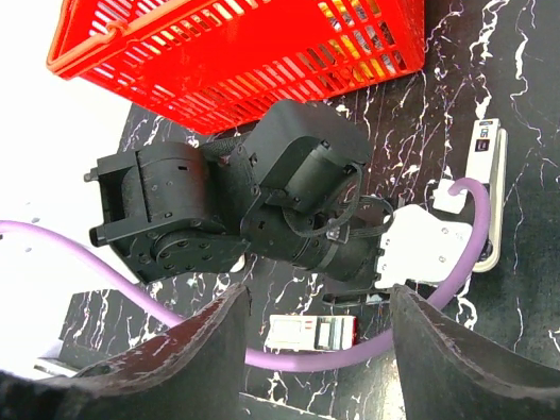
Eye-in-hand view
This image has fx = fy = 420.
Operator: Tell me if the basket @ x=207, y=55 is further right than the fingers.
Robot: No
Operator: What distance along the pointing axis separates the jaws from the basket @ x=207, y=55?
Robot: Estimated 40.0 cm.
